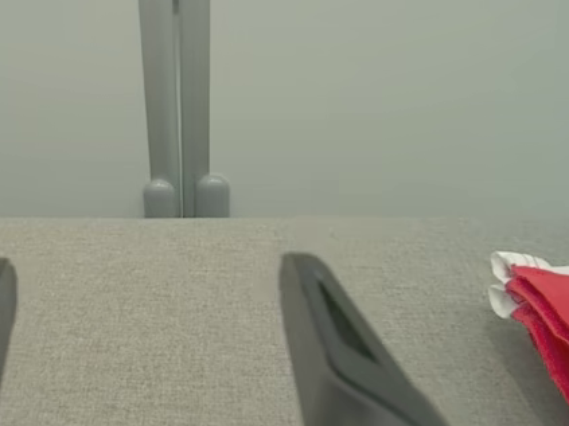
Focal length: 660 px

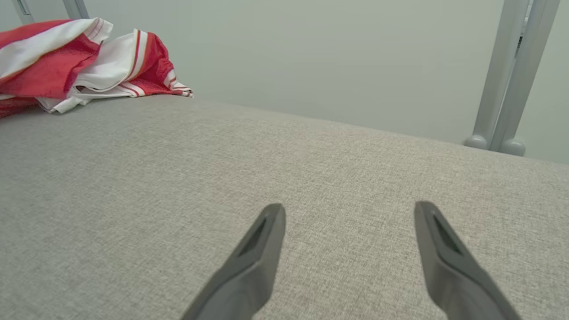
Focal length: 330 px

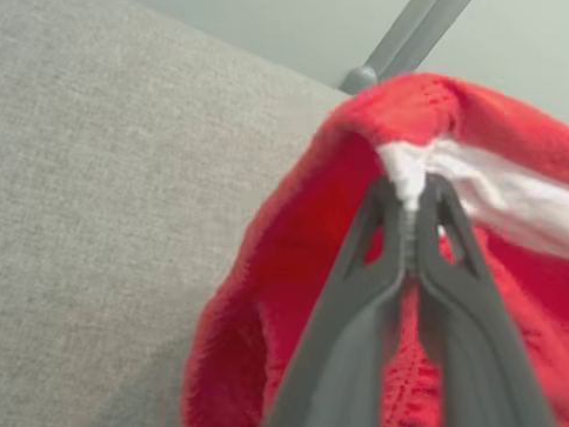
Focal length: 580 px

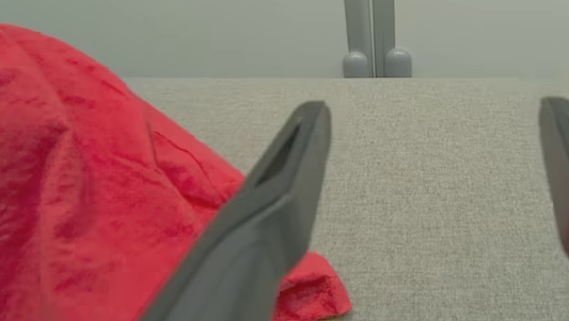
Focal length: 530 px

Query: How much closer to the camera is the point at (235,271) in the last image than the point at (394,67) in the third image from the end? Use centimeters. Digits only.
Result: 45.9
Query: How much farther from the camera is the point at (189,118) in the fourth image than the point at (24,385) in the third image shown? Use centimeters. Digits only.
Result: 23.3
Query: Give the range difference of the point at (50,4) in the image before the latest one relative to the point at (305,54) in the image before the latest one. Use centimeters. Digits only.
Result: -37.7
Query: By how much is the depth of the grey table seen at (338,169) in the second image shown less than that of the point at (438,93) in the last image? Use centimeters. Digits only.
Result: 17.3
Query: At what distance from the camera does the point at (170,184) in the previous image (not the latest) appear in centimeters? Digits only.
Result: 26.1
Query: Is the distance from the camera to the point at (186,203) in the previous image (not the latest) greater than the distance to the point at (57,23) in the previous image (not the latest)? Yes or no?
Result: No
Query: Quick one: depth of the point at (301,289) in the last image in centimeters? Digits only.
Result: 26.8
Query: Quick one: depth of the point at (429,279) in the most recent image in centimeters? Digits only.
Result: 27.5
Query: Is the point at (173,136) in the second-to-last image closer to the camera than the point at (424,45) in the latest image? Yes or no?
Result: Yes
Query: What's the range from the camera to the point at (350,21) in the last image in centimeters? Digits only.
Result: 71.2
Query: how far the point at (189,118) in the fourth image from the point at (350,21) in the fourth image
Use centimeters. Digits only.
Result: 36.6
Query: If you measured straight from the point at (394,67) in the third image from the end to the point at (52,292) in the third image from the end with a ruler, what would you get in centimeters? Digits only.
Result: 52.5
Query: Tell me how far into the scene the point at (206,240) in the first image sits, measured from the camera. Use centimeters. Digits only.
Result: 43.6
